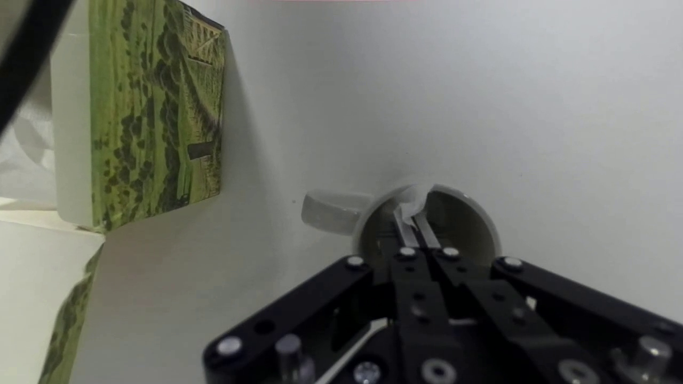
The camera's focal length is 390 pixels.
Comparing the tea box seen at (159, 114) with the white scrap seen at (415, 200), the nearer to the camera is the white scrap.
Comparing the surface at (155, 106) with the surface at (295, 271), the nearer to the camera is the surface at (155, 106).
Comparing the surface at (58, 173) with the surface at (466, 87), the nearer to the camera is the surface at (58, 173).
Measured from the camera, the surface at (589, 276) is 28.5 cm away.
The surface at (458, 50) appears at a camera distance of 27.3 cm.
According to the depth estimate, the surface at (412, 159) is 29.2 cm from the camera.
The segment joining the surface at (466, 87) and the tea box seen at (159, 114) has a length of 20.4 cm.
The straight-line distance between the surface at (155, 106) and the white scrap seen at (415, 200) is 16.3 cm.
